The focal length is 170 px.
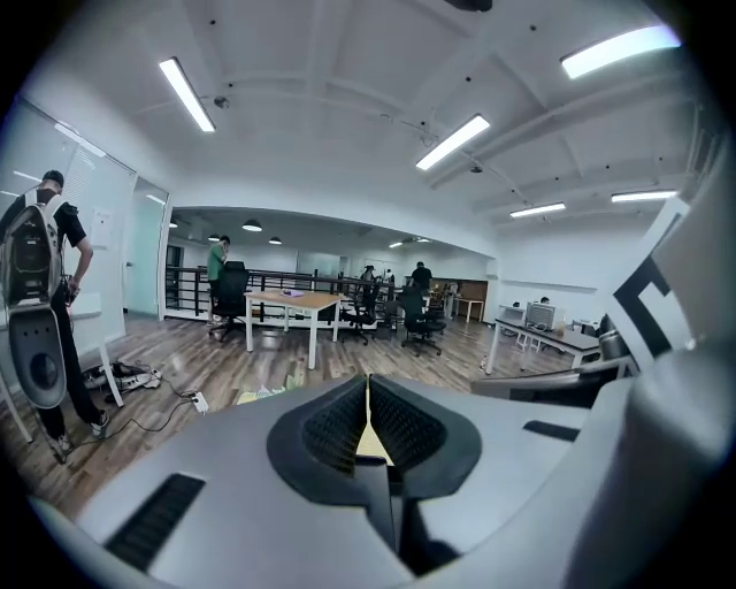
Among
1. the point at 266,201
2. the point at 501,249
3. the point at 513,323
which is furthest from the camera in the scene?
the point at 501,249

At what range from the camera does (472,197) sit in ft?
12.61

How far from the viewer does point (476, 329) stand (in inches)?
168.05

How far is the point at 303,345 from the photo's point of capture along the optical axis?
2397 mm

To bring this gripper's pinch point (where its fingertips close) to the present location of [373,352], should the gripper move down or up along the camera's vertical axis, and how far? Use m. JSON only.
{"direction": "down", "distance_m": 0.840}

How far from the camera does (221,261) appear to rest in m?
2.34

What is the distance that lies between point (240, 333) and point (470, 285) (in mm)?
6599

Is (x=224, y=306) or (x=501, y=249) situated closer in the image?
(x=224, y=306)

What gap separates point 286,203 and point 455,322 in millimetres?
5311

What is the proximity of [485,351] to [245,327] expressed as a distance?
4270 mm

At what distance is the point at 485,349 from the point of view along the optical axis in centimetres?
283.9

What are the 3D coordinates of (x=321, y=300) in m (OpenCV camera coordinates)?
(-0.591, 0.118, 2.203)

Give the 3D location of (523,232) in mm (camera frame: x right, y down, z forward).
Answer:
(4491, -1689, 3856)

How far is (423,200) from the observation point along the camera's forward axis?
12.051 feet

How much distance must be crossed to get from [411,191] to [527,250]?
365.1 centimetres

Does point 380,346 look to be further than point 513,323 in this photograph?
Yes

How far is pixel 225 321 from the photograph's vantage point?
2.48 metres

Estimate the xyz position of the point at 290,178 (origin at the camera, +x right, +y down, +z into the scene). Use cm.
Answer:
(-139.3, -205.2, 268.8)

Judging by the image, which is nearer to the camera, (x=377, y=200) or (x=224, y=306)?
(x=224, y=306)

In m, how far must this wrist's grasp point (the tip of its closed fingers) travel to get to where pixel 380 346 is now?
2.75

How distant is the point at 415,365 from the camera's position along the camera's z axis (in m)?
2.17

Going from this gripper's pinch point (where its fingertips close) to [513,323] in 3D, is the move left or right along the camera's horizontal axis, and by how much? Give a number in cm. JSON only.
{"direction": "right", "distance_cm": 170.6}

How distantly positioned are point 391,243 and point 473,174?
300.6cm

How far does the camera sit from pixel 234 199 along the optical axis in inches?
93.79

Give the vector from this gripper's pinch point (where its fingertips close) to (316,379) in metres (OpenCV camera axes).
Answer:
(-0.525, 0.847, 1.534)

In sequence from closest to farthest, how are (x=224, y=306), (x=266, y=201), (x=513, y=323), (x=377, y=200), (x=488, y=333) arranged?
(x=513, y=323) → (x=224, y=306) → (x=266, y=201) → (x=377, y=200) → (x=488, y=333)

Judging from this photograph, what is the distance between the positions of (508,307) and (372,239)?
445.7cm
